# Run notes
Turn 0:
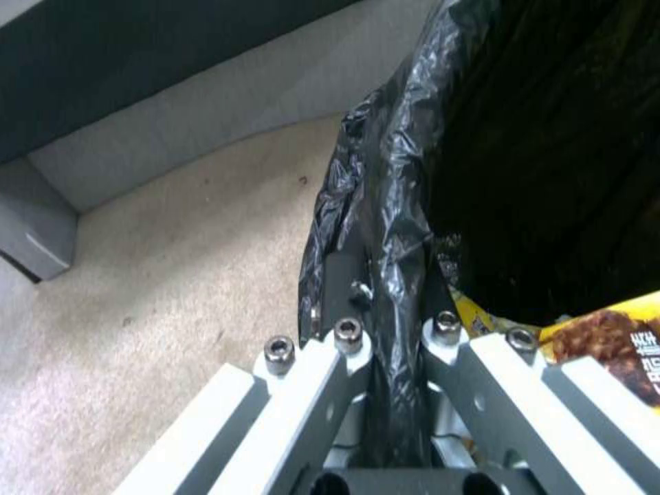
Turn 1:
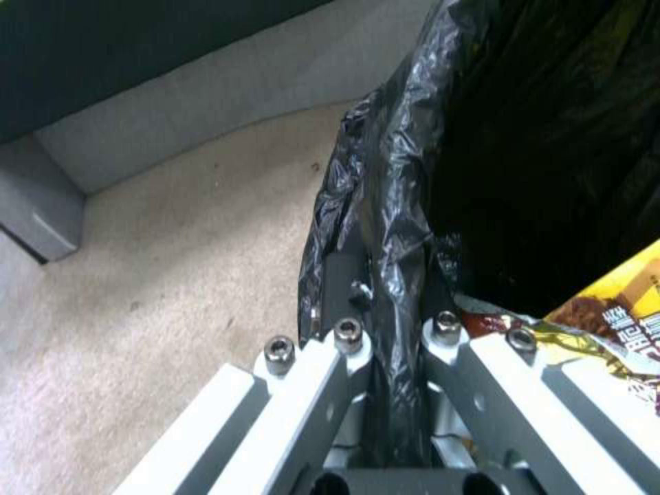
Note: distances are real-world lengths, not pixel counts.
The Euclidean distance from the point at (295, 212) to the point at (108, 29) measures 28.6 cm.
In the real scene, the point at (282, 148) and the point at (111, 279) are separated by 31.3 cm, point to point.
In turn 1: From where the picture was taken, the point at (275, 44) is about 54.8 cm away.
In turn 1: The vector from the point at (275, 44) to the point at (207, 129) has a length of 17.8 cm.
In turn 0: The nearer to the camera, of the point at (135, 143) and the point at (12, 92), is the point at (12, 92).
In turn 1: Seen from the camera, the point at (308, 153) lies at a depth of 56.9 cm.
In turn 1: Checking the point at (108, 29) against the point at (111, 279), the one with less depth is the point at (108, 29).
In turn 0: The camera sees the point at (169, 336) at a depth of 45.6 cm.
